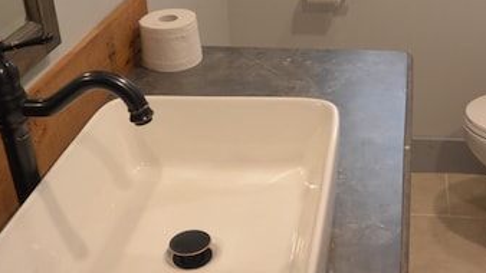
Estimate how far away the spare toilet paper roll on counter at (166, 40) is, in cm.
154.7
